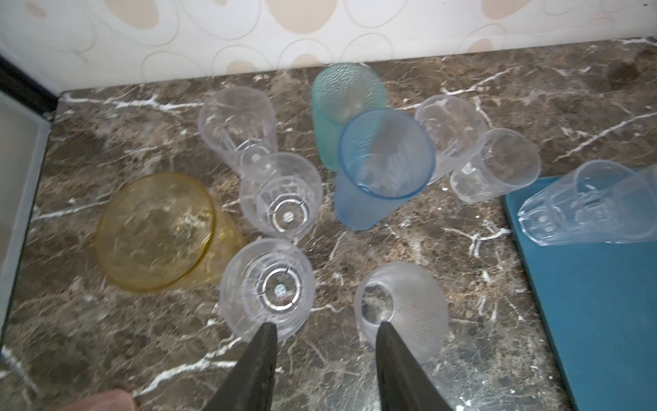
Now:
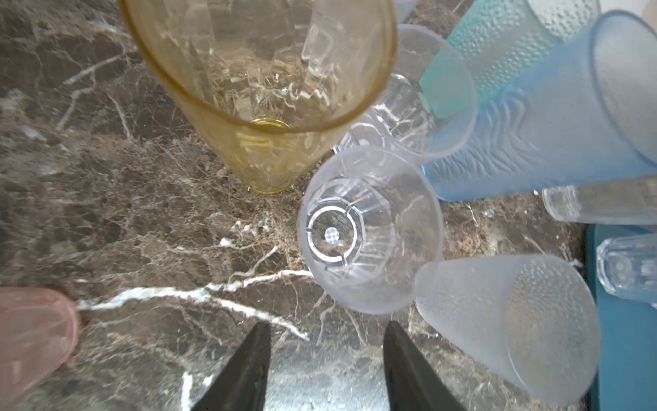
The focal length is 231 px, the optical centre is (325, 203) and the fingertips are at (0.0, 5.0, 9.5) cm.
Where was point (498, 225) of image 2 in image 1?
[416, 229]
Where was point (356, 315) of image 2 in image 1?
[315, 342]
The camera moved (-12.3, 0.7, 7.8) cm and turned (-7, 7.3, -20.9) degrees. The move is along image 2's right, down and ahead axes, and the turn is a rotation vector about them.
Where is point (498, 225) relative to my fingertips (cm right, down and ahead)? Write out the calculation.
Match in image 1: (416, 229)
Lens distortion: small
With the camera's turn undone = (416, 229) rotated by (7, -7.3, 20.9) degrees = (374, 225)
Shift in x = 374 - 498 = -124 px
Pixels from centre = 374 - 325 = 49 px
Depth = (focal length * move right - pixels from centre * move ahead) / shift = (231 * (-12.3) - 49 * 7.8) / (-124) = (-2841.3 - 382.2) / (-124) = -3223.5 / (-124) = 26.0 cm
Right of the camera ≈ 19.4 cm
Down from the camera ≈ 2.3 cm
From the fingertips = (right, down, depth) - fingertips = (19.4, 2.3, 26.0) - (0.0, 5.0, 9.5) = (19.4, -2.7, 16.5) cm
Between the fingers? no
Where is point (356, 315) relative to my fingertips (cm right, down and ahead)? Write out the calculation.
Match in image 1: (315, 342)
Lens distortion: small
With the camera's turn undone = (315, 342) rotated by (7, -7.3, 20.9) degrees = (245, 292)
Shift in x = 245 - 356 = -111 px
Pixels from centre = 245 - 325 = -80 px
Depth = (focal length * move right - pixels from centre * move ahead) / shift = (231 * (-12.3) - (-80) * 7.8) / (-111) = (-2841.3 - (-624)) / (-111) = -2217.3 / (-111) = 20.0 cm
Right of the camera ≈ 2.6 cm
Down from the camera ≈ 9.0 cm
From the fingertips = (right, down, depth) - fingertips = (2.6, 9.0, 20.0) - (0.0, 5.0, 9.5) = (2.6, 4.0, 10.5) cm
Between the fingers? no
